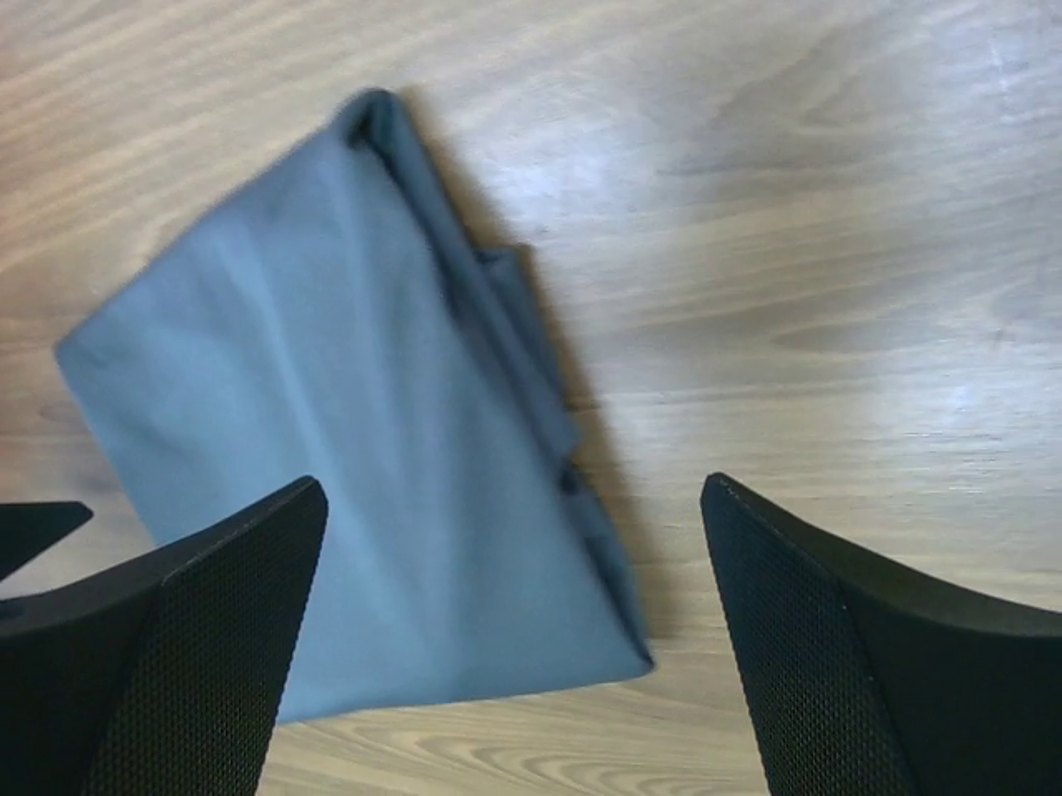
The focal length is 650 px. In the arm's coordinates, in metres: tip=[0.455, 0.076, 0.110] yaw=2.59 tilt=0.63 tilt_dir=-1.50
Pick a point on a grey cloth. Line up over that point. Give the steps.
Grey cloth: pixel (326, 332)
Where the gripper would land: (622, 367)
Error right in the picture ≈ -0.100 m
Error up in the picture ≈ 0.012 m
Picture right, in the arm's axes = (cos(yaw), sin(yaw)) = (cos(2.59), sin(2.59)) = (-0.852, 0.524)
Picture up, in the arm's axes = (-sin(yaw), cos(yaw)) = (-0.524, -0.852)
Move = error right × picture right + error up × picture up = -0.100 × (-0.852, 0.524) + 0.012 × (-0.524, -0.852) = (0.079, -0.063) m
Target = tip + move = (0.455, 0.076) + (0.079, -0.063) = (0.534, 0.013) m
Length of the move = √(0.079² + (-0.063)²) = 0.101 m
Lined up before the move (within 0.02 m)? 0.101 ≥ 0.02, so no
